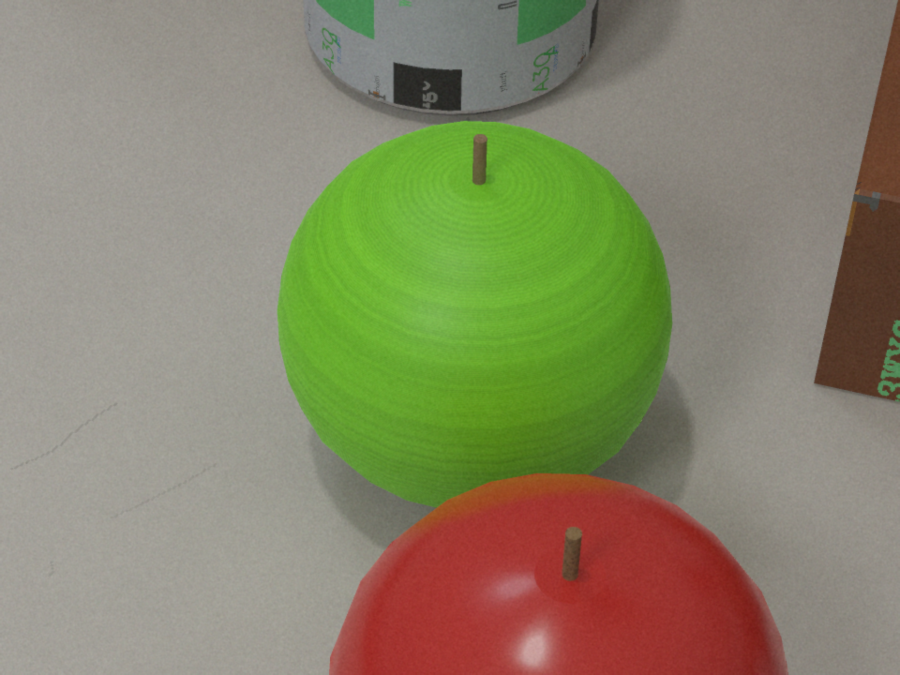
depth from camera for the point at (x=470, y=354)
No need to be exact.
I'd estimate 0.36 meters.
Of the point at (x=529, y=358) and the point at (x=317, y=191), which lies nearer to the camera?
The point at (x=529, y=358) is nearer the lens.
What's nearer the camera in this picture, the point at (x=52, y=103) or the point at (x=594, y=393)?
The nearer one is the point at (x=594, y=393).
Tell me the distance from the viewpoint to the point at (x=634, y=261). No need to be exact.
Its depth is about 0.38 meters.
